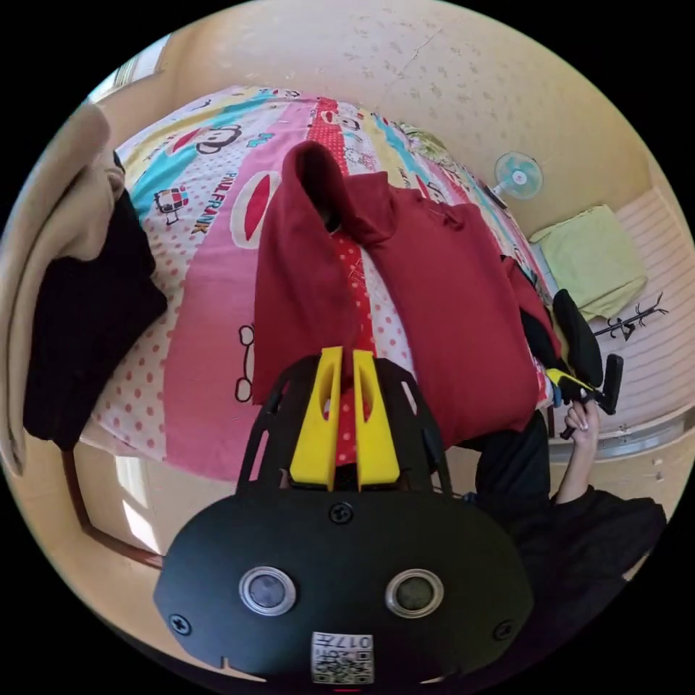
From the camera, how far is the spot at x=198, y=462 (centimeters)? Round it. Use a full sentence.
From where the picture was taken, the spot at x=198, y=462 is about 14 cm away.
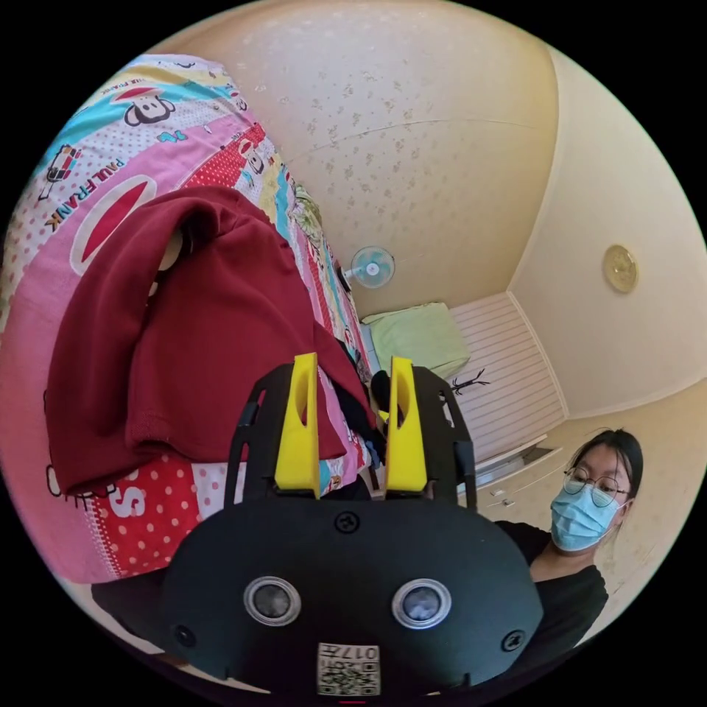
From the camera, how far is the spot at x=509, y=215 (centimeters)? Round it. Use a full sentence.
From where the picture was taken, the spot at x=509, y=215 is about 154 cm away.
